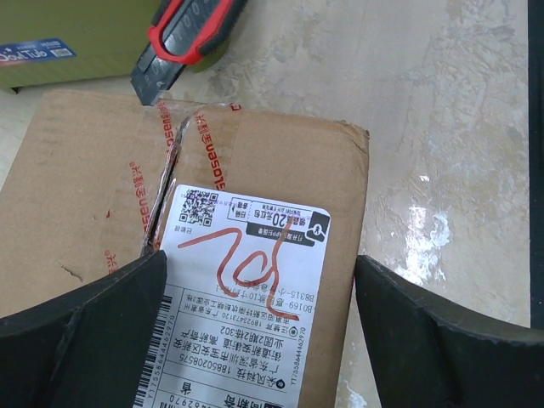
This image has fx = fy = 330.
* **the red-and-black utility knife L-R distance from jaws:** 34 mm to the left
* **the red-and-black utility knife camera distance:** 160 mm
